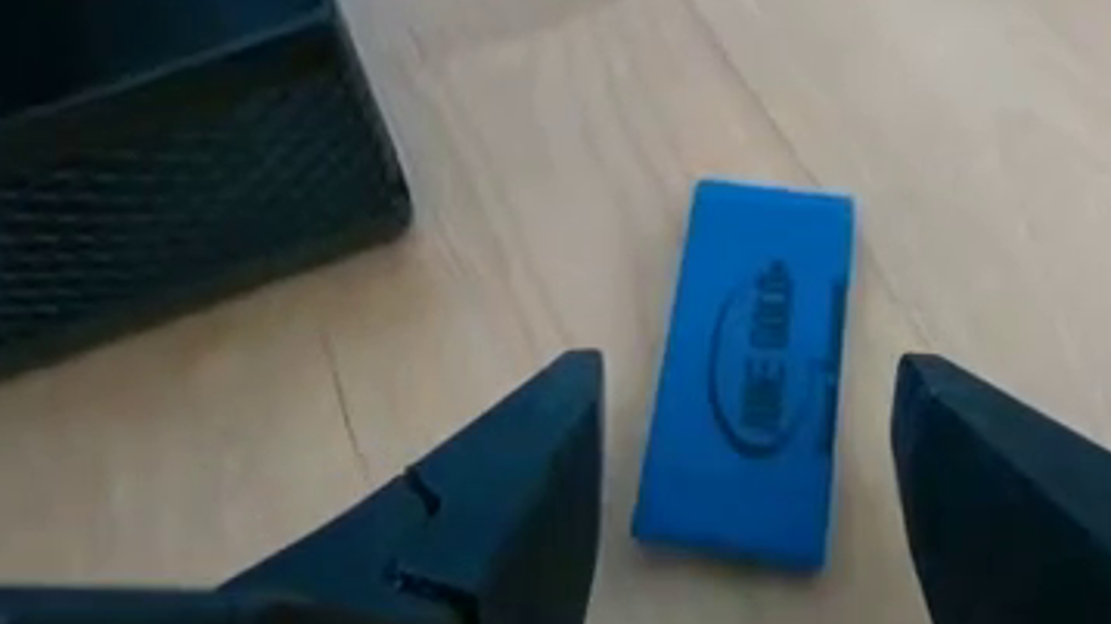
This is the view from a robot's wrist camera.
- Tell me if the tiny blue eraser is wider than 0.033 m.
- no
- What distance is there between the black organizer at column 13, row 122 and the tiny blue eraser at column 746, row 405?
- 0.078 m
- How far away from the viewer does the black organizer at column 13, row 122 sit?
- 0.095 m
